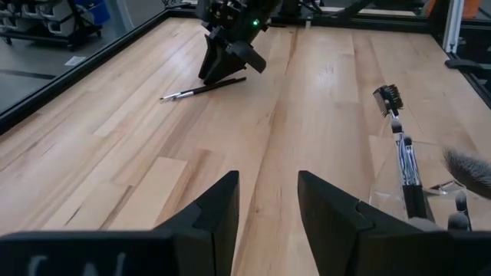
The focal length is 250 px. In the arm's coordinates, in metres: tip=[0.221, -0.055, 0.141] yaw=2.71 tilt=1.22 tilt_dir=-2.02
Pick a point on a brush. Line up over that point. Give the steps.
Brush: at (469, 169)
Spot straight below the gripper: below the image
Gap right in the image ≈ 0.116 m
Gap up in the image ≈ 0.024 m
Image right, in the arm's axes = (cos(yaw), sin(yaw)) = (cos(2.71), sin(2.71)) = (-0.908, 0.418)
Image up, in the arm's axes = (-sin(yaw), cos(yaw)) = (-0.418, -0.908)
Move = gap right * image right + gap up * image up = 0.116 * (-0.908, 0.418) + 0.024 * (-0.418, -0.908) = (-0.115, 0.027) m
Goal = tip + move = (0.221, -0.055) + (-0.115, 0.027) = (0.106, -0.028) m
Distance to move = sqrt((-0.115)^2 + 0.027^2) = 0.118 m
Lined up before the move (within 0.02 m)? 0.118 >= 0.02, so no
